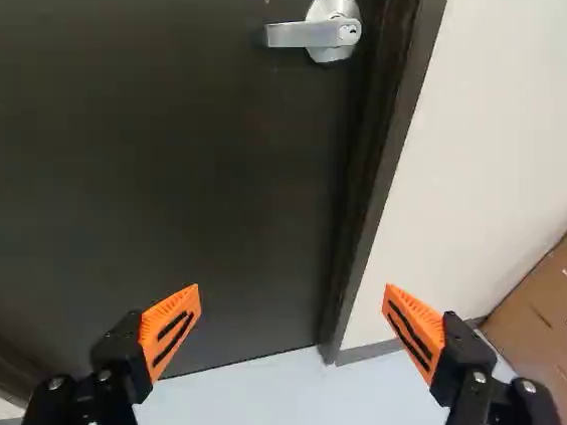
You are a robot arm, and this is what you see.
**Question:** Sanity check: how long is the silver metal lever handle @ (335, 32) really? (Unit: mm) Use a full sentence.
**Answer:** At its longest, the silver metal lever handle @ (335, 32) measures roughly 123 mm.

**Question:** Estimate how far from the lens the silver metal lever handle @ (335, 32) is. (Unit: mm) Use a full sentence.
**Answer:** From the lens, the silver metal lever handle @ (335, 32) is about 296 mm away.

